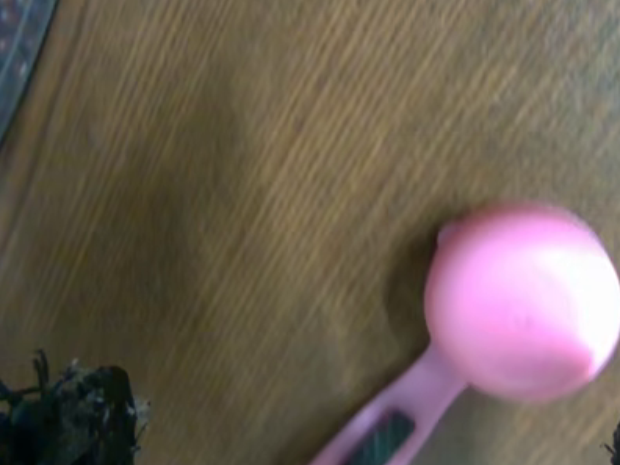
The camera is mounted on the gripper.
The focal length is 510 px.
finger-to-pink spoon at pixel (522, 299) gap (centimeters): 4
